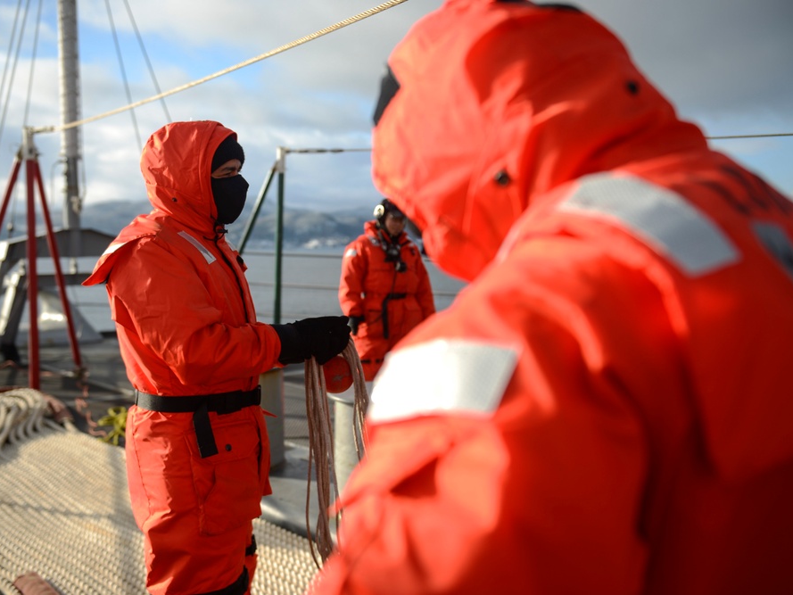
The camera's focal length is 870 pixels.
Out of the person in distance wearing orange at pixel 384,285 and the black glove at pixel 312,339, the one further from the camera is the person in distance wearing orange.
Looking at the coiled rope at pixel 326,446 and the spot at 582,250, the one further back is the coiled rope at pixel 326,446.
Looking at the spot at 508,468 and the spot at 454,147, what sits nearer the lens is the spot at 508,468.
The z-distance from the camera to the spot at 432,129 is 1.38 m.
